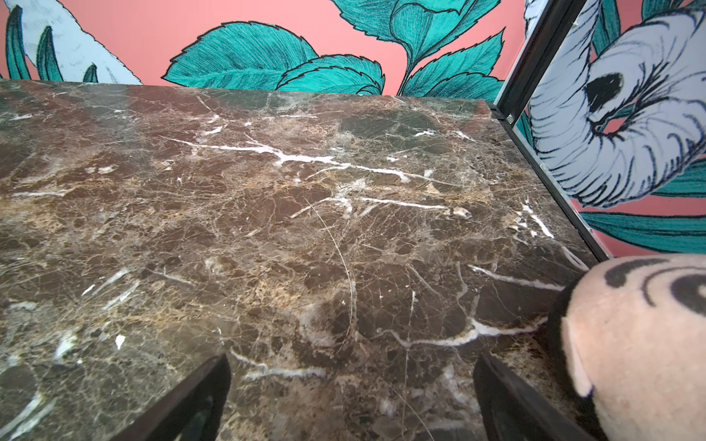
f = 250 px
Which is the more faraway one, the point at column 87, row 59 or the point at column 428, row 235? Answer: point at column 87, row 59
How much further from the camera does the point at column 106, row 23 appear to be than the point at column 343, row 337 (cm)? Answer: 16.6
Could you work out the distance between the point at column 428, row 235 and the point at column 208, row 234 (cm)? Answer: 18.7
How big is the depth gap between the point at column 388, row 336 and the point at column 588, row 372 (cm)? Answer: 5.3
Can you measure the point at column 388, row 336 to the point at column 343, row 337 (cm)? Answer: 3.0
Check whether the distance from the camera to the point at column 208, row 234 exceeds 10 cm. (yes/no) Answer: Yes.
Between the point at column 588, row 372 and the point at column 106, row 23, how far is it (cm)? Answer: 57.9
